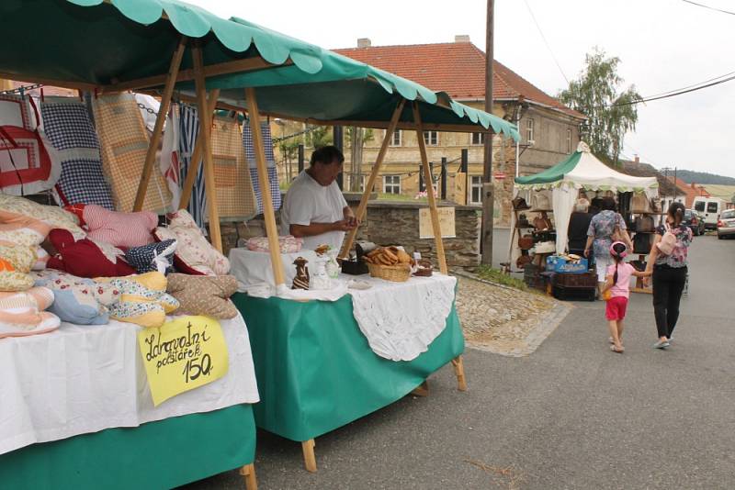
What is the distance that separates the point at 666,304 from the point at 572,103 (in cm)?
3411

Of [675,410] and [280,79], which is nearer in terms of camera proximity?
[280,79]

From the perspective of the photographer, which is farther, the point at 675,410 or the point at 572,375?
the point at 572,375

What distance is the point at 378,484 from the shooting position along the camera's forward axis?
3471 mm

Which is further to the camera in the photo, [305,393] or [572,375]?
[572,375]

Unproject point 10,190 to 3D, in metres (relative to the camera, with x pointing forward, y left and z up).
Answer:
(4.15, 2.34, 0.36)

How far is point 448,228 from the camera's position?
11.0 metres

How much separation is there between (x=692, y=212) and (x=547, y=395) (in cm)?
3492

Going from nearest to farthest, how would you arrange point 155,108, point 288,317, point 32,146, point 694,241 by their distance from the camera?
point 288,317 < point 32,146 < point 155,108 < point 694,241

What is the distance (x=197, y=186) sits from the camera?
529 centimetres

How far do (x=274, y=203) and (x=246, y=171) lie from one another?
72 centimetres

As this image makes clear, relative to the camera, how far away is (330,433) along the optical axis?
4.20 meters

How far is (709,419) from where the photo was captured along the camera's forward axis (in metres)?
4.77

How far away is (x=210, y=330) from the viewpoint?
3109mm

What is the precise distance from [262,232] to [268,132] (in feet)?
6.48

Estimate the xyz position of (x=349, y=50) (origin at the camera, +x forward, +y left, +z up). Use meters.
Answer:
(33.78, 0.96, 10.38)

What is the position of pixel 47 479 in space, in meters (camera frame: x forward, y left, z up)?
(2.53, 1.28, -0.94)

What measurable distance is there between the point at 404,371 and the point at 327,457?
0.96 m

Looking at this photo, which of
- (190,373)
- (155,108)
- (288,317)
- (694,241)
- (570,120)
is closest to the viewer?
(190,373)

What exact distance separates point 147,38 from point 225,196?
178 centimetres

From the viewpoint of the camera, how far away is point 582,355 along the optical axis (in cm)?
673

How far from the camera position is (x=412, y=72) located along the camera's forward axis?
31109 millimetres

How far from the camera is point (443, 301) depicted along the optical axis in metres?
4.94
